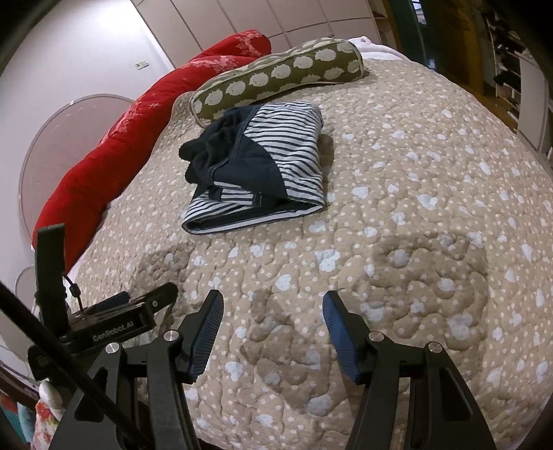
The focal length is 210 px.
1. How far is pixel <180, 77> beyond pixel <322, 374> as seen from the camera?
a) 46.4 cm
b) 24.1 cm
a) 46.4 cm
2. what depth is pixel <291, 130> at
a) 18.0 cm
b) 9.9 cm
a) 18.0 cm
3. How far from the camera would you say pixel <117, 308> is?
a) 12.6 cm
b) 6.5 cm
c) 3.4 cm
a) 12.6 cm
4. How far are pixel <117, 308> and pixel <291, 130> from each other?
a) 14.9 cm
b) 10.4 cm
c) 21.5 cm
c) 21.5 cm
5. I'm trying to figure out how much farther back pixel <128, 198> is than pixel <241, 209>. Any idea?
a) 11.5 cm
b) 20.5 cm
b) 20.5 cm
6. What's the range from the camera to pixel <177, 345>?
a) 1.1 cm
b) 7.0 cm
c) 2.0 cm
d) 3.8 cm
b) 7.0 cm
